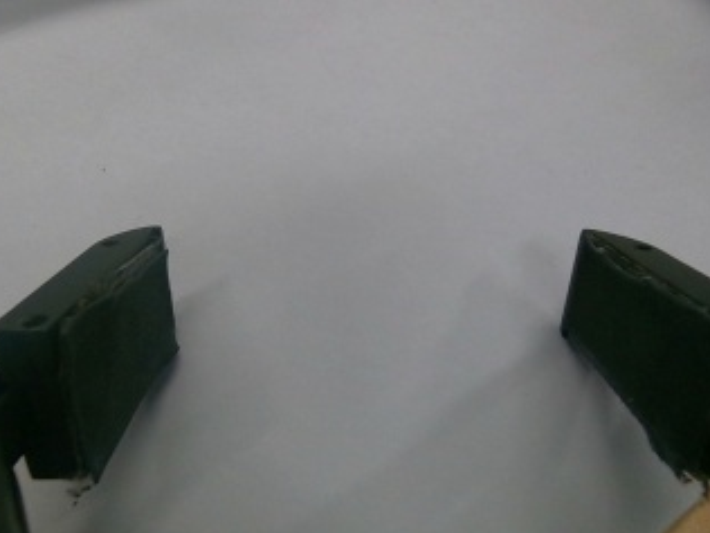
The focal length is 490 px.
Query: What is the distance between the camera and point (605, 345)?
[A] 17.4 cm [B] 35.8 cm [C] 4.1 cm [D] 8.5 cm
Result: D
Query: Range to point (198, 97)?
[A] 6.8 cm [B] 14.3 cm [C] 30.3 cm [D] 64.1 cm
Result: B
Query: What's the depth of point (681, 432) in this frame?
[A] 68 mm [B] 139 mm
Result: A
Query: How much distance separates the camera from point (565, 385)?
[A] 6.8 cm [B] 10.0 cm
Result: B
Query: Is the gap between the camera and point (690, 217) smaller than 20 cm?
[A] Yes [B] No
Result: A
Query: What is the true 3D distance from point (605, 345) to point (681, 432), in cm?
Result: 1.9 cm
